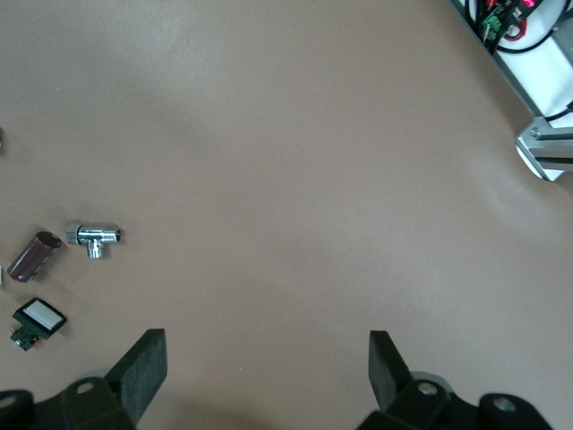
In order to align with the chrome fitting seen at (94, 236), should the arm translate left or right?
left
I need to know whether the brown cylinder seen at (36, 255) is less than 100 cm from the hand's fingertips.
yes
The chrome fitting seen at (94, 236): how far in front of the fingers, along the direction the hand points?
26.0 cm
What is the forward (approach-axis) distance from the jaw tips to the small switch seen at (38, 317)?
25.9 cm
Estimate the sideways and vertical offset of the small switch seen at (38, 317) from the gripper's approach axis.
30.4 cm left, 8.5 cm down
